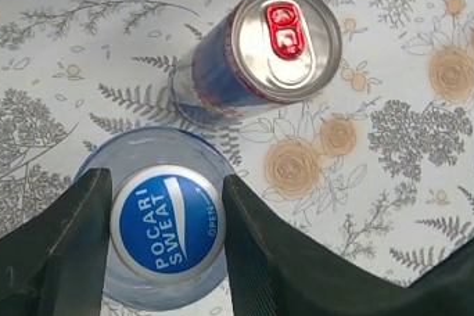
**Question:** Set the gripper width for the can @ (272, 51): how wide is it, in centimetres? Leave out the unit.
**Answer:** 4.7

